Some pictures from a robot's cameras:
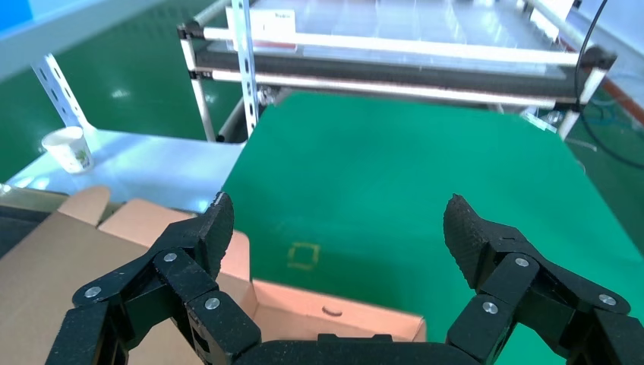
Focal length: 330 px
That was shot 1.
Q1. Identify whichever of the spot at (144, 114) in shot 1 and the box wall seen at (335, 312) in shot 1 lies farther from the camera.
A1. the spot at (144, 114) in shot 1

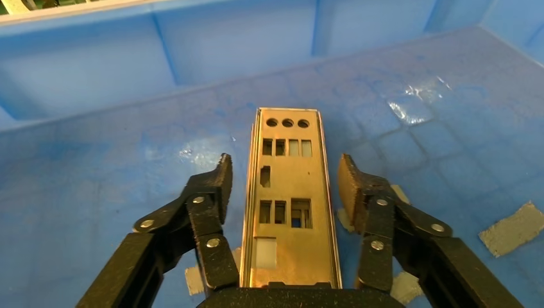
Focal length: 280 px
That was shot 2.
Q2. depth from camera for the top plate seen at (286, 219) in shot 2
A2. 146 mm

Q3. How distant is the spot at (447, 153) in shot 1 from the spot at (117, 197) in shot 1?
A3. 635 mm

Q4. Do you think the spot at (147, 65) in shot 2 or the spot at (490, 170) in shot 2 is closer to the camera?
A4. the spot at (490, 170) in shot 2

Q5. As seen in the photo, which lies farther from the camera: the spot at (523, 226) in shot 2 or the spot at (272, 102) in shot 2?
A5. the spot at (272, 102) in shot 2

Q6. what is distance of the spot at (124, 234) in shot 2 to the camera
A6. 163 mm

